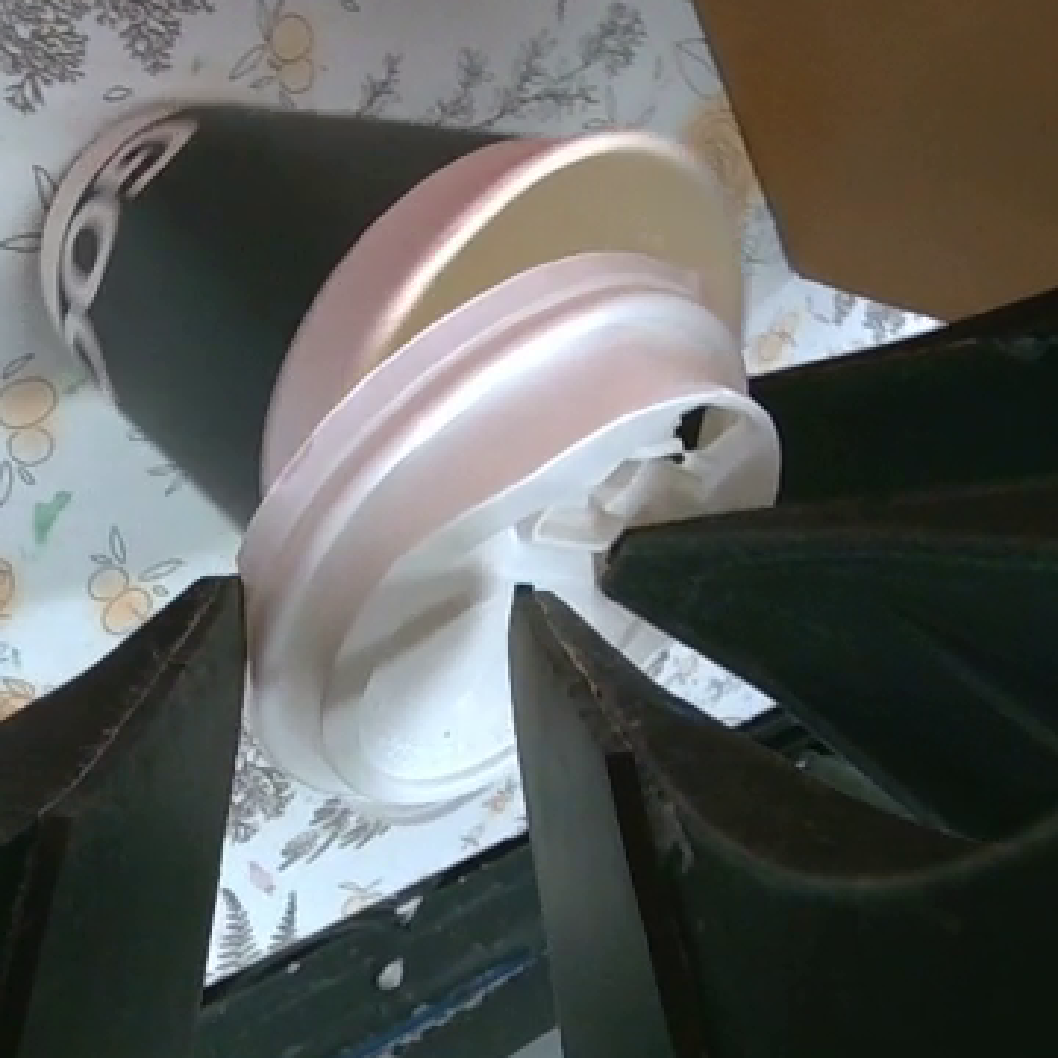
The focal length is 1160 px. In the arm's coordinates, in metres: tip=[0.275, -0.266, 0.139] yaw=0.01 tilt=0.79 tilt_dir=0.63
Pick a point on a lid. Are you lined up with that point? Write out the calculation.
Lid: at (480, 468)
Going straight down, the gripper lands at: (377, 611)
Offset right in the image ≈ 0.006 m
Offset up in the image ≈ 0.022 m
Image right, in the arm's axes = (cos(yaw), sin(yaw)) = (cos(0.01), sin(0.01)) = (1.000, 0.010)
Image up, in the arm's axes = (-sin(yaw), cos(yaw)) = (-0.010, 1.000)
Move = offset right · image right + offset up · image up = 0.006 · (1.000, 0.010) + 0.022 · (-0.010, 1.000) = (0.006, 0.022) m
Target = tip + move = (0.275, -0.266) + (0.006, 0.022) = (0.281, -0.244) m
Length of the move = √(0.006² + 0.022²) = 0.023 m
Lined up (within 0.02 m)? 0.023 ≥ 0.02, so no
